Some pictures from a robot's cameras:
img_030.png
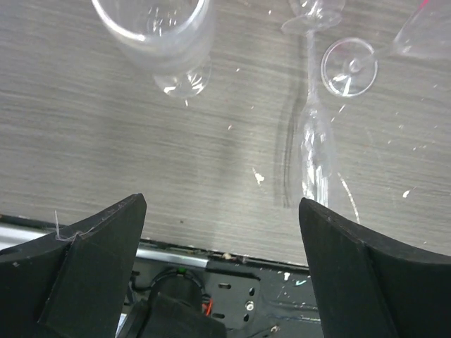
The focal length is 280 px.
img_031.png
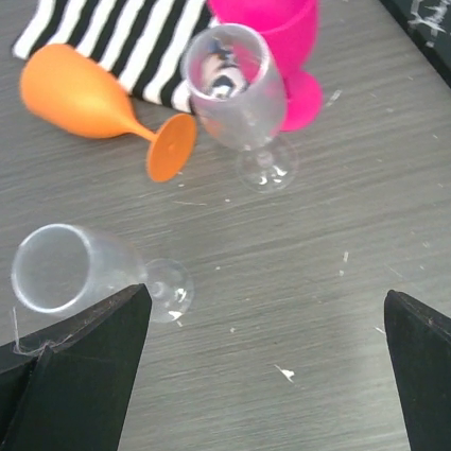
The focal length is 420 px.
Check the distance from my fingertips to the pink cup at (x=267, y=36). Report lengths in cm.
21.9 cm
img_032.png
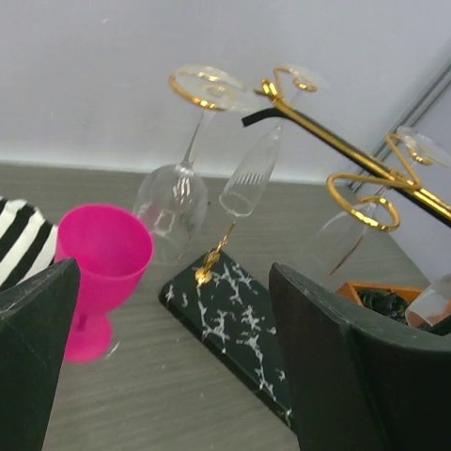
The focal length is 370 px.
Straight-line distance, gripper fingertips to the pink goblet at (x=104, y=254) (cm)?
23.1 cm
